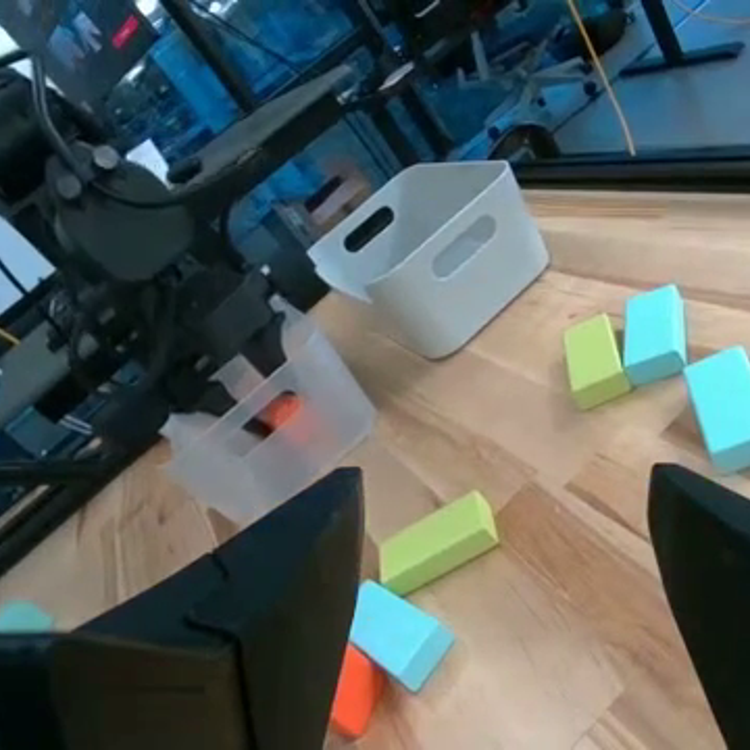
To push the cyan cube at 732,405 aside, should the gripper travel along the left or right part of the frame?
right
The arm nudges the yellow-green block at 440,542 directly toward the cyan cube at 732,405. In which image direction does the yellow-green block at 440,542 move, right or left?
right
